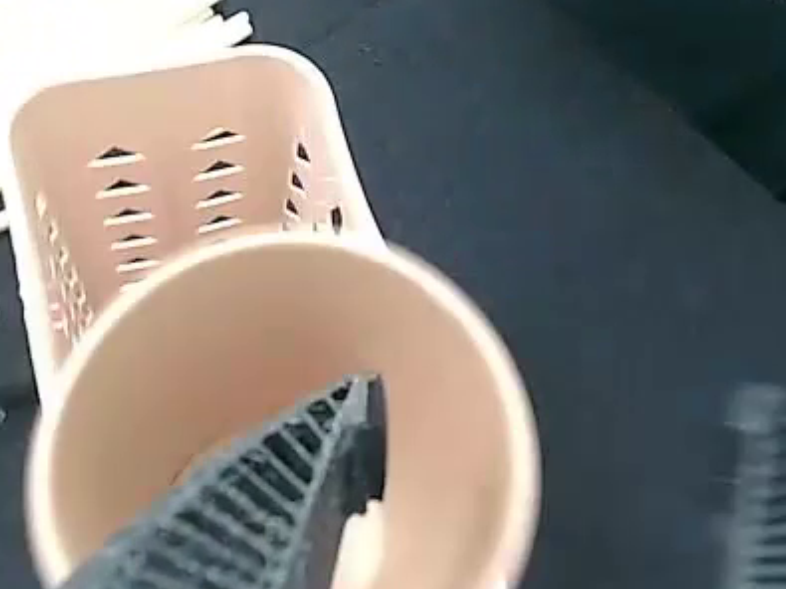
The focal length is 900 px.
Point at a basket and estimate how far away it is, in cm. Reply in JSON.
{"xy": [156, 162], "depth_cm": 24.6}
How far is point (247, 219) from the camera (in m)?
0.279
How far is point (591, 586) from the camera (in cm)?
33.8
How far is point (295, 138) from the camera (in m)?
0.247
